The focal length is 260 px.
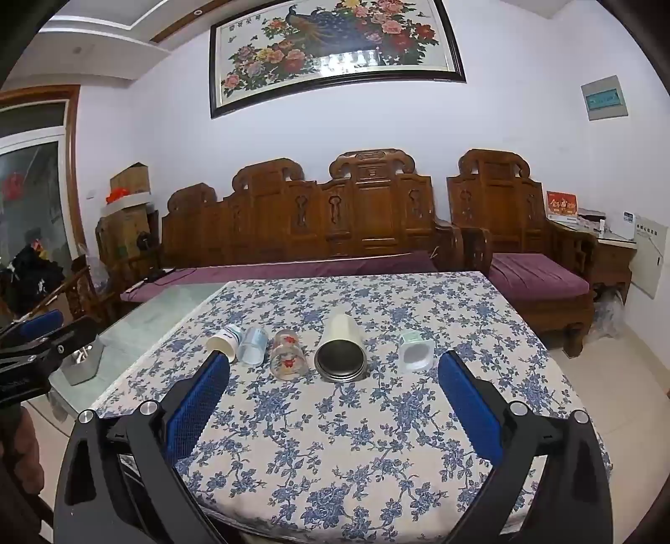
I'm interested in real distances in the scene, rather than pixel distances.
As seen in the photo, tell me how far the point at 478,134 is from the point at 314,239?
1.280 metres

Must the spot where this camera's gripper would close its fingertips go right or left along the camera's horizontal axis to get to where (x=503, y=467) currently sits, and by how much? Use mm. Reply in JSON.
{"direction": "right", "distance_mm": 43}

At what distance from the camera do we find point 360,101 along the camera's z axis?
52.58 inches

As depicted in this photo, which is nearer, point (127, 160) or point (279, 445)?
point (279, 445)

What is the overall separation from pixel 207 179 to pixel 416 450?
205.0cm

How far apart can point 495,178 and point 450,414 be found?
5.018ft

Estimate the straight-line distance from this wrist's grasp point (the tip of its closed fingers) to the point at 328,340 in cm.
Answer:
30.1

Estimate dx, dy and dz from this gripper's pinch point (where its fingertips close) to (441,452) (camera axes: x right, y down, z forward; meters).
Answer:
(0.146, 0.197, 0.144)

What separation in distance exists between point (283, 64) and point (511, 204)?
1.797m

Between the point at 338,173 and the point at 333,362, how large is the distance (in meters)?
1.338

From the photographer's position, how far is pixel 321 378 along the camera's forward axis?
18.02 inches

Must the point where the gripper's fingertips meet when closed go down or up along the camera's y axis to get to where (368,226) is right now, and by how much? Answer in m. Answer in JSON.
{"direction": "up", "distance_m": 0.371}

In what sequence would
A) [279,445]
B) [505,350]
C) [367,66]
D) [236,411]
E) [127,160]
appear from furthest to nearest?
1. [127,160]
2. [367,66]
3. [505,350]
4. [236,411]
5. [279,445]

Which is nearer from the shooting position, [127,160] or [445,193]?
[445,193]

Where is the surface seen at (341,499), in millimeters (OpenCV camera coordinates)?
(9, 266, 232)

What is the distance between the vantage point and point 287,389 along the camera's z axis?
1.430 ft

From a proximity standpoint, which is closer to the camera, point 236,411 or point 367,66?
point 236,411

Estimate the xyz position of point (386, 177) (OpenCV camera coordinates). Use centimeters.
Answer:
(32.3, -63.3, 145.3)

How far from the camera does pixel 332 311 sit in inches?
27.55

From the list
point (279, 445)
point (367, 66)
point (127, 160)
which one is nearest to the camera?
point (279, 445)

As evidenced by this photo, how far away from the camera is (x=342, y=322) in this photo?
0.499m

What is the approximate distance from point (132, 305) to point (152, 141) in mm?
1519

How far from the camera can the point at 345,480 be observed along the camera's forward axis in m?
0.259

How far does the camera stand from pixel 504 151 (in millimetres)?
1236

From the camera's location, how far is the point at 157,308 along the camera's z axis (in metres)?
0.859

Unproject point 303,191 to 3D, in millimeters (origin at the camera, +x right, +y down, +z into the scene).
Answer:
(-192, -579, 1573)

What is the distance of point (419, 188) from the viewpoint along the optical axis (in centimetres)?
142.0
